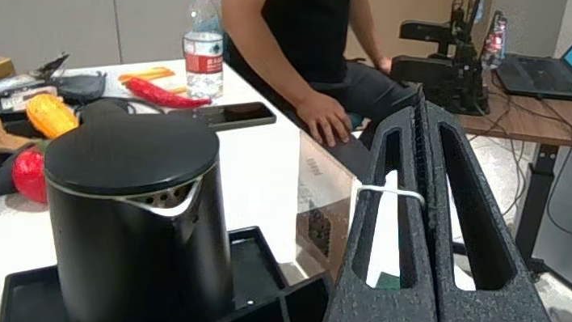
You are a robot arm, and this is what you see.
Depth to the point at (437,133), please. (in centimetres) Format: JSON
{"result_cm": 10.8}
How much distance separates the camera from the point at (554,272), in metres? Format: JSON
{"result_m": 1.633}
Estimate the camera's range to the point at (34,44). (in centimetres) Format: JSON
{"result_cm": 197.7}
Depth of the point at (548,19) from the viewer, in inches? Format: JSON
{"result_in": 118.0}
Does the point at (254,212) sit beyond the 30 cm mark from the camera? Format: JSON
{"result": true}
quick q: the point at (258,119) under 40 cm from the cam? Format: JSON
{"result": false}
